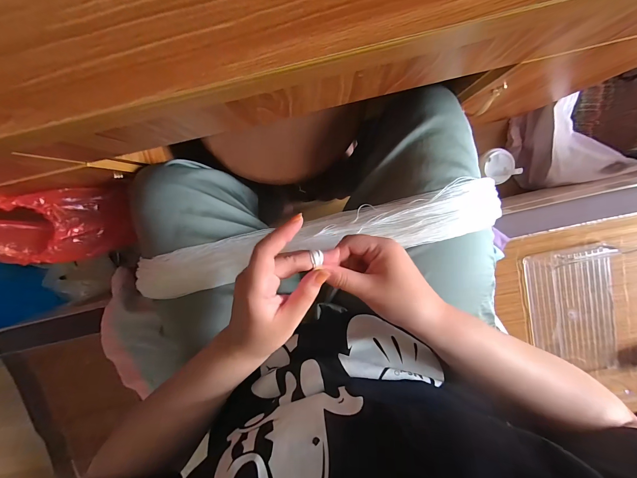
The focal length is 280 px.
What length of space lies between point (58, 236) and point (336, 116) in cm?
44.5

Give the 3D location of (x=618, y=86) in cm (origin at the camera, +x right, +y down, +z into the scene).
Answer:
(73.4, -37.3, 67.4)

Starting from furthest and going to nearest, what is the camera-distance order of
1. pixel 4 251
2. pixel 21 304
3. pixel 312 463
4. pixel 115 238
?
pixel 21 304
pixel 115 238
pixel 4 251
pixel 312 463

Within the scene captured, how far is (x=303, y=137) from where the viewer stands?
1.501 ft

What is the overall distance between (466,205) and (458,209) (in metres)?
0.01

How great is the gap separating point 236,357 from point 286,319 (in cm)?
7.1

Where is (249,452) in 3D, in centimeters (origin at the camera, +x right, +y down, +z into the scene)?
(-5.3, 16.4, 21.2)

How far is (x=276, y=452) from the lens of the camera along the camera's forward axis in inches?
8.27

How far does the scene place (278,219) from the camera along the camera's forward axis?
860mm

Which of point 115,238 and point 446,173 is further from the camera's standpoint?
point 115,238

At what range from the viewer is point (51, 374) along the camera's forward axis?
52.5cm

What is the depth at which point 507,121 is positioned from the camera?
32.84 inches

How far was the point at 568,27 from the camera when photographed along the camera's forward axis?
0.797 feet

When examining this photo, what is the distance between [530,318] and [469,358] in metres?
0.36

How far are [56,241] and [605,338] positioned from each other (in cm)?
94.1

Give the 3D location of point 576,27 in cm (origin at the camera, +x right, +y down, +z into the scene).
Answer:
(23.4, -19.1, 24.9)

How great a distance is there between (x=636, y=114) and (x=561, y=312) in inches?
23.89

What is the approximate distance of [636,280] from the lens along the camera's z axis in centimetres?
49.4

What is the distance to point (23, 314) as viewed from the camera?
97.3 cm

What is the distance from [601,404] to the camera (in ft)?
0.86

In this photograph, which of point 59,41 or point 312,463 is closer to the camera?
point 59,41

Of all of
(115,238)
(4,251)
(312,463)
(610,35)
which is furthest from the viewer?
(115,238)

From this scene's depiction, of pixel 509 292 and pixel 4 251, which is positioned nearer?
pixel 4 251
